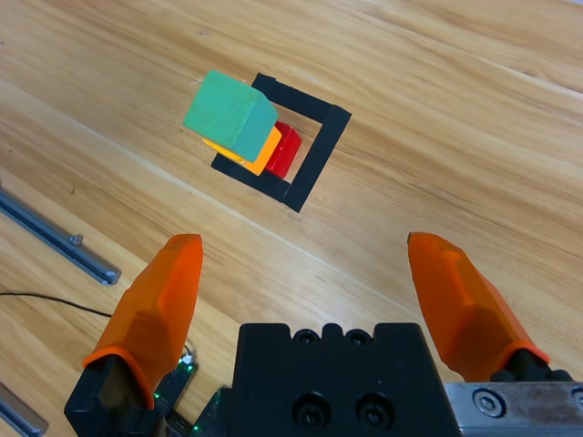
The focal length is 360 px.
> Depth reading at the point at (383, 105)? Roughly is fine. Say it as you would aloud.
thirty-two centimetres
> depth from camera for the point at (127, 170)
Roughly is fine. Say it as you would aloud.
thirty-eight centimetres
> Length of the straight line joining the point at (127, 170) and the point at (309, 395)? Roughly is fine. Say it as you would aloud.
thirty-seven centimetres
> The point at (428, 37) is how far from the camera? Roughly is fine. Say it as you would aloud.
thirty-one centimetres
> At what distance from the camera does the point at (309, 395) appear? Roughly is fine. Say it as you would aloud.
seven centimetres
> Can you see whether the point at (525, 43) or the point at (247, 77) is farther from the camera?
the point at (247, 77)
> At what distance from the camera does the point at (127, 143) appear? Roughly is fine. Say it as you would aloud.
thirty-eight centimetres
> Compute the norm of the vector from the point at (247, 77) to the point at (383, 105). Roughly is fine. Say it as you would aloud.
fourteen centimetres
